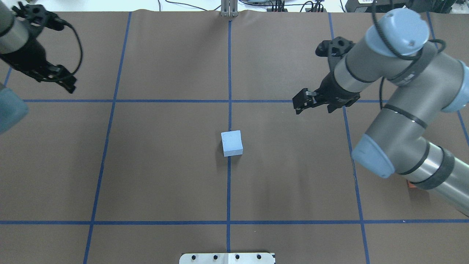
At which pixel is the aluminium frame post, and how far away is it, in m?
(229, 8), 0.989 m
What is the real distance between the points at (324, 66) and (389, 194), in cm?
48.8
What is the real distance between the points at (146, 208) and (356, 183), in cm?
64.7
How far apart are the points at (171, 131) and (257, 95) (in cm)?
32.4
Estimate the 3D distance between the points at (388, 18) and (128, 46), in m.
0.89
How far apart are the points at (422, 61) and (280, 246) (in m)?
0.58
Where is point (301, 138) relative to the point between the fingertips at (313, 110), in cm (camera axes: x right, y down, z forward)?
1.2, 8.0, 16.9
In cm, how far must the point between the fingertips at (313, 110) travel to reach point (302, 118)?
19.7
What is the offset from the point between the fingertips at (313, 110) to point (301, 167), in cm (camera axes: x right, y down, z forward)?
0.2, 17.1, 13.6
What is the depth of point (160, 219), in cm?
76.0
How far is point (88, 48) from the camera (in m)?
0.97
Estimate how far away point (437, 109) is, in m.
0.41
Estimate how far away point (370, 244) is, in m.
0.74
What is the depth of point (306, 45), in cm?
98.8
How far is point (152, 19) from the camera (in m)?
1.02
